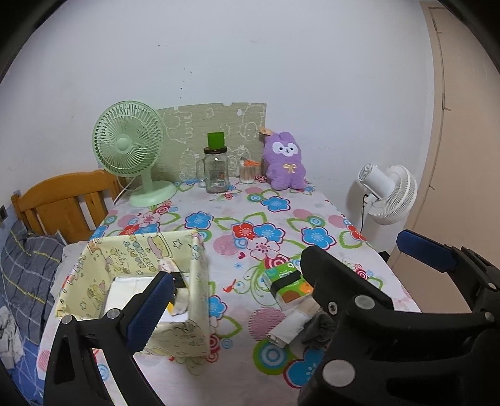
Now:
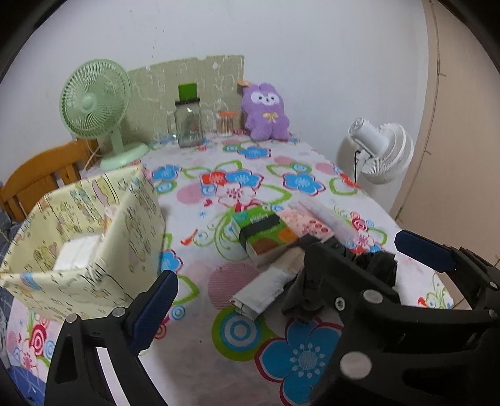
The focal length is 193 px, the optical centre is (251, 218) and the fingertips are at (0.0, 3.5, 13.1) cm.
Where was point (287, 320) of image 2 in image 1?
[305, 347]
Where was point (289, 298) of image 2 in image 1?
[308, 333]
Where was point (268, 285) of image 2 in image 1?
[293, 324]
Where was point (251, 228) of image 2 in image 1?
[280, 282]
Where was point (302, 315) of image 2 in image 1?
[315, 344]
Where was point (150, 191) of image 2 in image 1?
[202, 252]
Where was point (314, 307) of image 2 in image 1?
[324, 339]
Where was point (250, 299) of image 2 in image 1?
[281, 334]
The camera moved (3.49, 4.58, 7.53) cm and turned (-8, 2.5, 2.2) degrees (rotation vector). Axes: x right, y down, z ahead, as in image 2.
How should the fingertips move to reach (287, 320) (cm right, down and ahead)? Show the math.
Same point in image 1: (305, 347)
Lens distortion: too large to triangulate
Estimated depth ≈ 16.0 cm
Right of the camera ≈ 3.4 cm
Down from the camera ≈ 9.5 cm
From the fingertips = (right, down, depth) - fingertips = (3.4, 9.5, 16.0) - (0.0, 3.5, 13.1) = (3.4, 6.0, 2.9) cm
Between the fingers? no
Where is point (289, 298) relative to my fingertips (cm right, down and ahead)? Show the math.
Same point in image 1: (308, 333)
Lens distortion: too large to triangulate
Estimated depth ≈ 14.7 cm
Right of the camera ≈ 3.1 cm
Down from the camera ≈ 6.6 cm
From the fingertips = (right, down, depth) - fingertips = (3.1, 6.6, 14.7) - (0.0, 3.5, 13.1) = (3.1, 3.1, 1.6) cm
Between the fingers? no
